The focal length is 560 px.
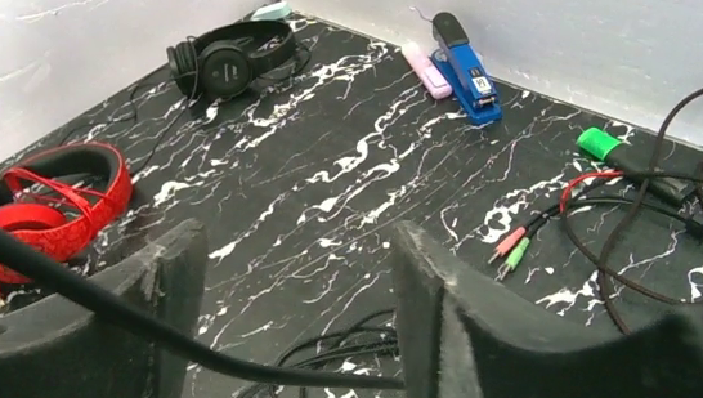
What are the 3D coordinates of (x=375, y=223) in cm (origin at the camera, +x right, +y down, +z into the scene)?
(2.1, 2.2, 52.3)

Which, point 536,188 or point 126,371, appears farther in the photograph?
point 536,188

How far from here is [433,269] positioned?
4.14 inches

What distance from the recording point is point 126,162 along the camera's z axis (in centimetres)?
66.1

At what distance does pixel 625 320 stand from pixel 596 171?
0.503 ft

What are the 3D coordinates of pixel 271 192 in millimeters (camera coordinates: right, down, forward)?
(-84, -7, 578)

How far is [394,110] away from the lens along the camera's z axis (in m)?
0.64

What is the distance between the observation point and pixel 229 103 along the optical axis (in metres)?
0.71

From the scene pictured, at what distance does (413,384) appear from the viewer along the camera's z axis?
12.2 cm

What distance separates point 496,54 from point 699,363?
658mm

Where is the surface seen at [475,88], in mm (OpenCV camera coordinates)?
(129, -116, 584)

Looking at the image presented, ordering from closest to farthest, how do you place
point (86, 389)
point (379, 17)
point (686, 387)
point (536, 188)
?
point (686, 387) → point (86, 389) → point (536, 188) → point (379, 17)

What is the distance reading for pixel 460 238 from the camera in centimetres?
49.4

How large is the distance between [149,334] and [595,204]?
0.47 m

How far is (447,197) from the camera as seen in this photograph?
1.739 feet

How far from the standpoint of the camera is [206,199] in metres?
0.59

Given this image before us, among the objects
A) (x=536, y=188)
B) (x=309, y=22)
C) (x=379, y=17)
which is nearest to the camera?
(x=536, y=188)

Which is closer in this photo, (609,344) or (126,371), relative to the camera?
(609,344)

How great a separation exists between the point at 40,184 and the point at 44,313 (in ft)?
2.01

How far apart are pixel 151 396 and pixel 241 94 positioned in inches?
25.50

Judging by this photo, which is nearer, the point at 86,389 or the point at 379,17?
the point at 86,389

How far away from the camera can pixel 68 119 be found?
77.3cm

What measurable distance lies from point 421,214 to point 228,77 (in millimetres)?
326
